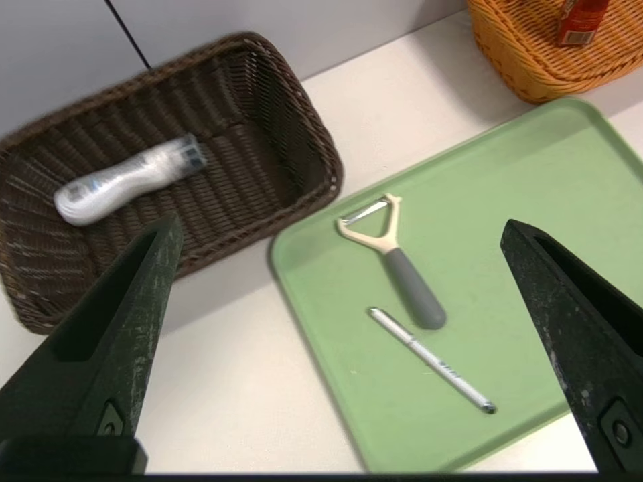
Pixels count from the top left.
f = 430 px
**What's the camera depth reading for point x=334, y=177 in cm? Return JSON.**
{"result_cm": 36.6}

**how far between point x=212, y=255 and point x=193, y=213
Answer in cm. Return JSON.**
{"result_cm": 11.9}

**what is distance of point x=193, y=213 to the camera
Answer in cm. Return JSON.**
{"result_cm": 45.4}

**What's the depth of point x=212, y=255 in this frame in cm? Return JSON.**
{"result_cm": 35.2}

